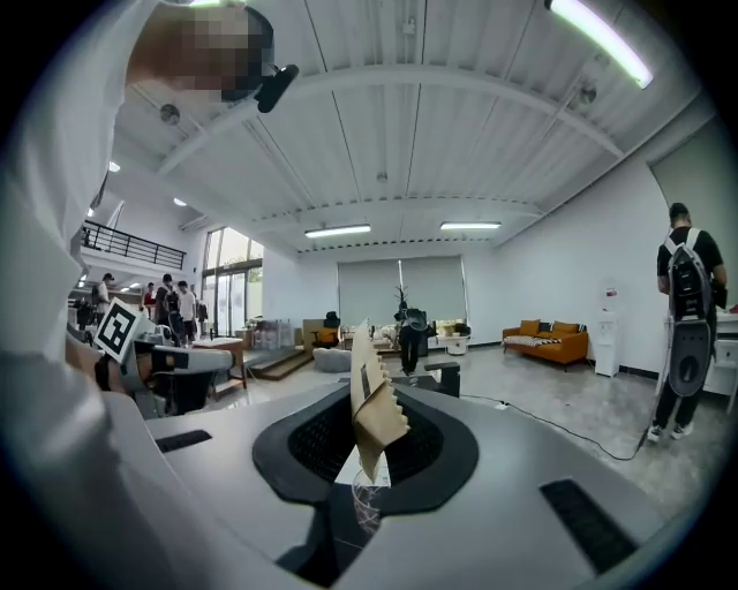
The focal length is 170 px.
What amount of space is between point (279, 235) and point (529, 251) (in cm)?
564.5

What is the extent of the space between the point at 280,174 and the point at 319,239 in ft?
7.336

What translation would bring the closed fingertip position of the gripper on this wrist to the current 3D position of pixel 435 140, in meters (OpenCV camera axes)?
(0.735, -1.814, 1.378)

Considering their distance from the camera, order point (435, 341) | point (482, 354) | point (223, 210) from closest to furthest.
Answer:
1. point (223, 210)
2. point (482, 354)
3. point (435, 341)

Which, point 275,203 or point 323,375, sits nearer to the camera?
point 275,203

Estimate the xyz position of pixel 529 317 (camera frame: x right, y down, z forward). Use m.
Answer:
(3.503, 0.443, 3.018)

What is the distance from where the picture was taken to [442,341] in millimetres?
4137

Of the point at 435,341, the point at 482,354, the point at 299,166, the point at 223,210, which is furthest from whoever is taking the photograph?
the point at 435,341

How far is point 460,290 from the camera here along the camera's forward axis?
4527mm

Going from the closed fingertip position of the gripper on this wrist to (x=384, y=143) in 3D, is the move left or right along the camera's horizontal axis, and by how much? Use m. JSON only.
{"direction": "right", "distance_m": 0.169}

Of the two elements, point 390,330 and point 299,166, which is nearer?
point 299,166

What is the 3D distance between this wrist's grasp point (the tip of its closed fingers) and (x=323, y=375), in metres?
3.458

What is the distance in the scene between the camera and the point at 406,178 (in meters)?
2.145

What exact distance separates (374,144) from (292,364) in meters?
4.067

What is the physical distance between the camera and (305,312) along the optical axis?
4750mm

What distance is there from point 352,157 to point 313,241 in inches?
108.65

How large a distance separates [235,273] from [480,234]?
7316mm

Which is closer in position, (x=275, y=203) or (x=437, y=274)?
(x=275, y=203)

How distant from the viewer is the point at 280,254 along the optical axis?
13.408 feet

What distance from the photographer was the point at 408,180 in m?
2.193

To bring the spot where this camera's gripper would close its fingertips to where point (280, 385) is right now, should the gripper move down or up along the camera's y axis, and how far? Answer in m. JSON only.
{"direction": "down", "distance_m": 1.420}

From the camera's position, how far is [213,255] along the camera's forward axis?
4745 mm

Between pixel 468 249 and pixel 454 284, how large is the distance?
3.529 feet

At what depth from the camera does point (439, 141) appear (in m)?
1.492

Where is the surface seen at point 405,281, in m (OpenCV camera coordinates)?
(0.977, -0.431, 4.751)

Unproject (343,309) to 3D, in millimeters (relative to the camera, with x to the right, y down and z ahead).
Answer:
(-760, 342, 4844)

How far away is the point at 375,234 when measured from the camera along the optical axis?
4.079 meters
